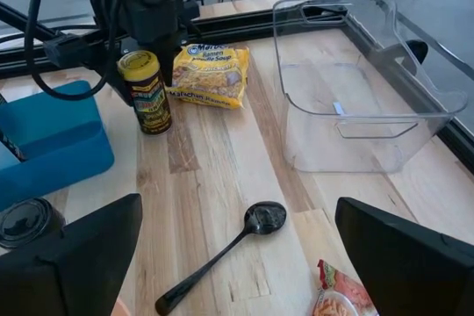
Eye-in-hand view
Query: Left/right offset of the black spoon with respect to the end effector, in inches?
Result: The off-center distance of the black spoon from the gripper centerline is 1.8 in to the right.
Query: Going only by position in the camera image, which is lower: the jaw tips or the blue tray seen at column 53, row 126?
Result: The jaw tips are lower in the camera image.
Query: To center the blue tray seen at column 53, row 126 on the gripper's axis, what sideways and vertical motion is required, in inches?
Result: Aligning the claw with the blue tray seen at column 53, row 126 in gripper coordinates takes 10.1 in to the left and 1.9 in down.
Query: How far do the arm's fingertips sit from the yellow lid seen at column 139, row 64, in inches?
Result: Measured from the fingertips, the yellow lid seen at column 139, row 64 is 11.1 in away.
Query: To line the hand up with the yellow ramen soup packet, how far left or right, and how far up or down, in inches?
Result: You point straight at the yellow ramen soup packet after moving 0.7 in to the left and 1.4 in up.
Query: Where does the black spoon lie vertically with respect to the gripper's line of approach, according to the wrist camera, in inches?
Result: For the arm to point straight at the black spoon, its up/down shift in the gripper's own frame is 4.4 in down.
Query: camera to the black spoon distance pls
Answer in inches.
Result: The range from the camera to the black spoon is 12.5 in.
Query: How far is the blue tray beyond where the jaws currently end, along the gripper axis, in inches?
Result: Measured along the approach axis, the fingertips are short of the blue tray by 12.8 in.
